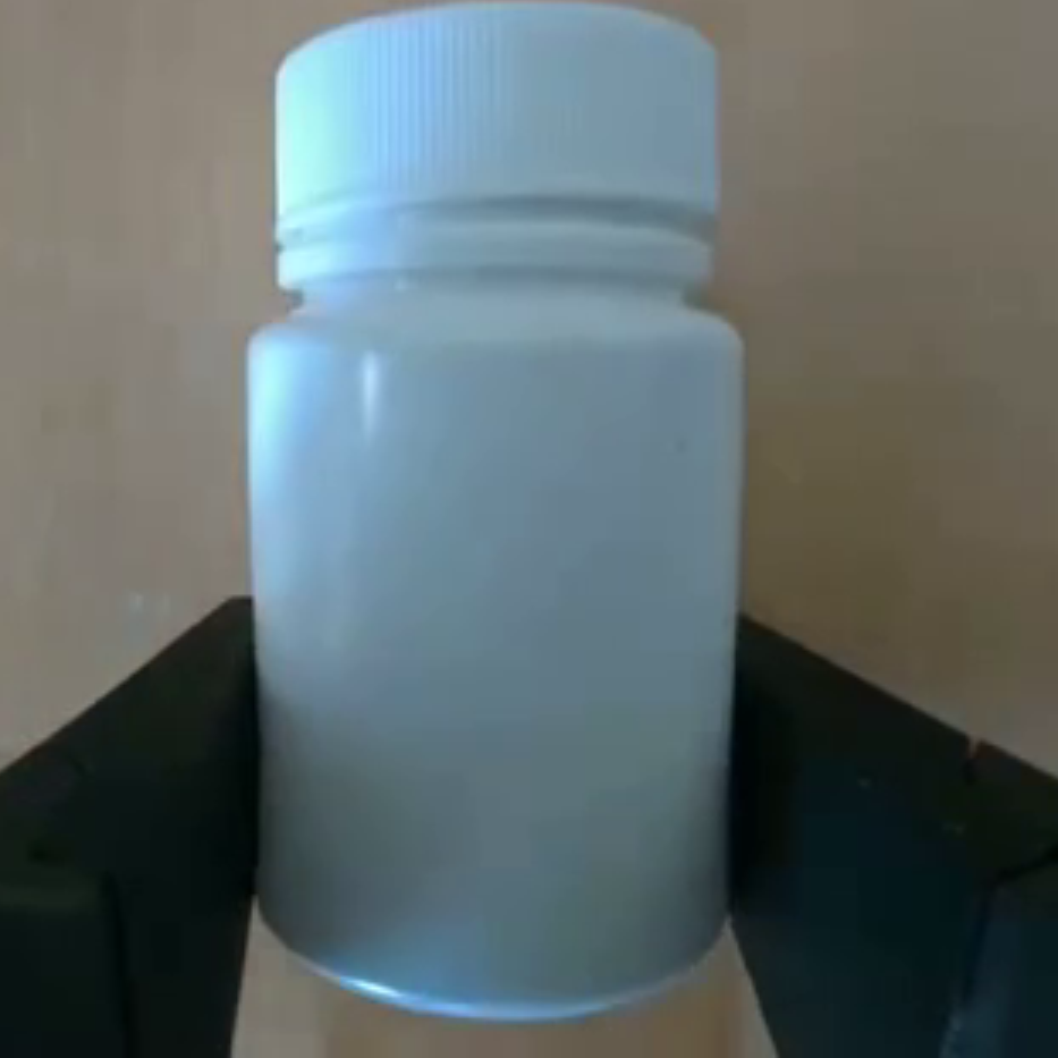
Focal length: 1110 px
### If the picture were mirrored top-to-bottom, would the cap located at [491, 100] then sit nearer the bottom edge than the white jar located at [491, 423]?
Yes.

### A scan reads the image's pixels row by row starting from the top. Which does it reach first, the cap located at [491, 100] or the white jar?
The cap.

